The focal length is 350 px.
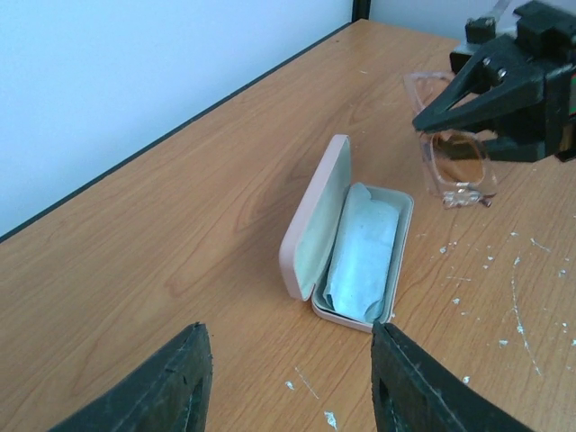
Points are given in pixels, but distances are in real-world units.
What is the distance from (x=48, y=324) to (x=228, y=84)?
43.9 centimetres

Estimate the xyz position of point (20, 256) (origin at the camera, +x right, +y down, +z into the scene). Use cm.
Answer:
(-28.2, 4.2, 37.1)

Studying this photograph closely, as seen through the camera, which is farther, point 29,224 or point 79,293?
point 29,224

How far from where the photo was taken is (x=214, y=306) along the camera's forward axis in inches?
12.64

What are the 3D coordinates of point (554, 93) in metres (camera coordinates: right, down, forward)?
(0.169, -0.077, 0.217)

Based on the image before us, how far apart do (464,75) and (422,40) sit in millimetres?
495

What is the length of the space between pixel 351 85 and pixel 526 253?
0.362 m

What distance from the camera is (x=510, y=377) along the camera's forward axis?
0.880 ft

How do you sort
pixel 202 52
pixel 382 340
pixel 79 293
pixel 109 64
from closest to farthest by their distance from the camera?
1. pixel 382 340
2. pixel 79 293
3. pixel 109 64
4. pixel 202 52

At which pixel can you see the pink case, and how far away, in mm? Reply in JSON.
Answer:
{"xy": [315, 220], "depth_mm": 290}

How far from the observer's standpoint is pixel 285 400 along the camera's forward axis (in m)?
0.266

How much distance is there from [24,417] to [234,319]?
0.565 ft

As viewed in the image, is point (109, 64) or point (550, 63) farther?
point (109, 64)

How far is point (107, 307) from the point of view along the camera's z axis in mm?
326

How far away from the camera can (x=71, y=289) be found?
34.1cm

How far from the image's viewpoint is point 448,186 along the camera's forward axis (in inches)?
9.32

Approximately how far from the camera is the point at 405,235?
352 millimetres

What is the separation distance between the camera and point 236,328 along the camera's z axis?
1.004 feet
